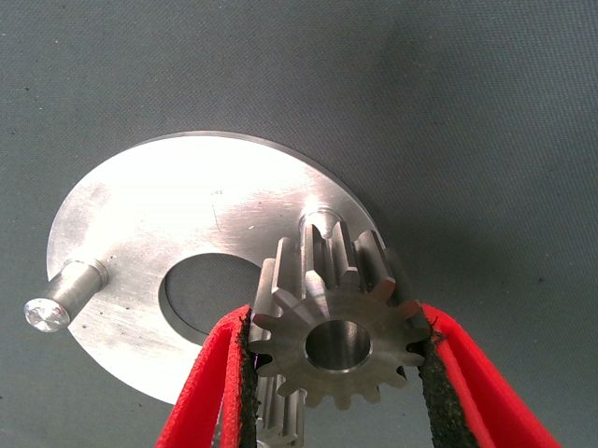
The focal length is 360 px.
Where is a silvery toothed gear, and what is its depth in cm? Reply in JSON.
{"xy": [337, 336], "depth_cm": 8.8}
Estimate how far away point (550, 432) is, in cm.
19.1
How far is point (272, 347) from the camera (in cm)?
8.1
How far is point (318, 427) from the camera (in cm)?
19.2
